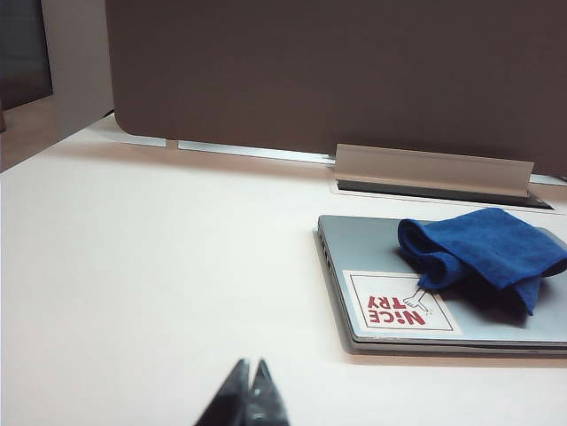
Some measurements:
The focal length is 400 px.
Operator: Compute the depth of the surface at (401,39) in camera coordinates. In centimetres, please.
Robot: 68
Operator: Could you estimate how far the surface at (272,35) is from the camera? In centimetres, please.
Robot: 68
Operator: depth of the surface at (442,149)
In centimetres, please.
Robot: 77
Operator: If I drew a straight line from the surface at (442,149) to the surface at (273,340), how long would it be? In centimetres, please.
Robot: 57
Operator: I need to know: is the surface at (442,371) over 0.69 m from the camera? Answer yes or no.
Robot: no
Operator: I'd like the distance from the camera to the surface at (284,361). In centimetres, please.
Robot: 32
